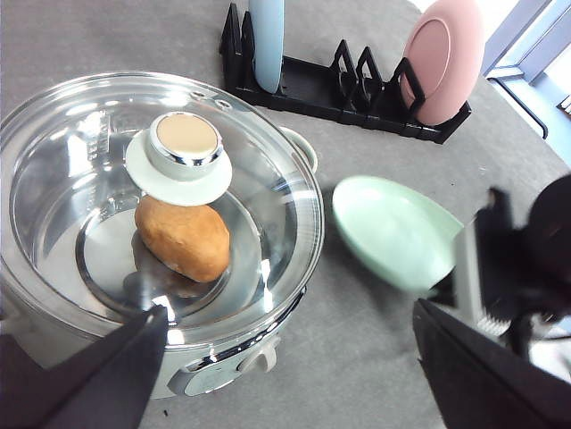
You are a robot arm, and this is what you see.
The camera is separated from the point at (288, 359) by 41.3 centimeters.
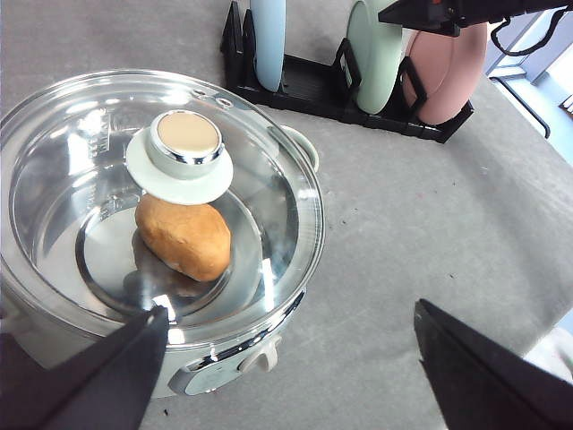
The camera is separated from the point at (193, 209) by 33.7 centimeters.
